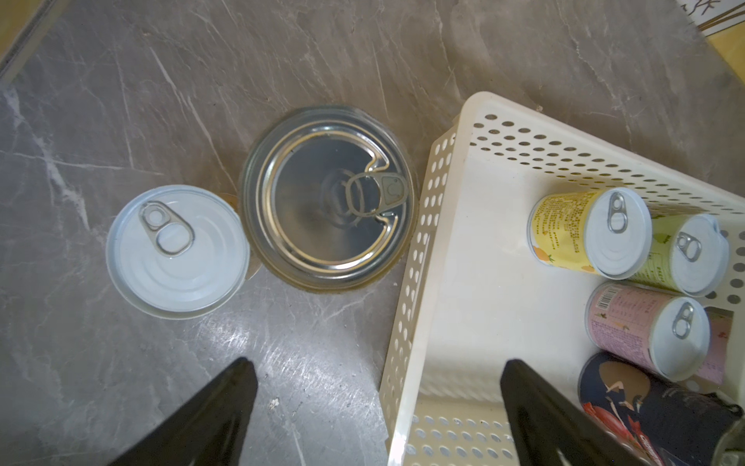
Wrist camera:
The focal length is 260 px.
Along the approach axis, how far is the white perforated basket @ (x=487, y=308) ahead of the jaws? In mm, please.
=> 143 mm.
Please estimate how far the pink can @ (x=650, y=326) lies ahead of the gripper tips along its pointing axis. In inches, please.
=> 4.6 in.
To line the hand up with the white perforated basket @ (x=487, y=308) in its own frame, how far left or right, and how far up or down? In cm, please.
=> Right by 11.8 cm, down by 10.6 cm.
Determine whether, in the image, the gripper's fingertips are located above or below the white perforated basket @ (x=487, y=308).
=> Below.
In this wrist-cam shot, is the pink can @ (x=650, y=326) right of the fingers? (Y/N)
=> Y.
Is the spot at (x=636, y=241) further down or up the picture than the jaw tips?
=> Up.
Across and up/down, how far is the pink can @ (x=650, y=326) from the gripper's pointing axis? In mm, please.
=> Right by 260 mm, down by 101 mm.
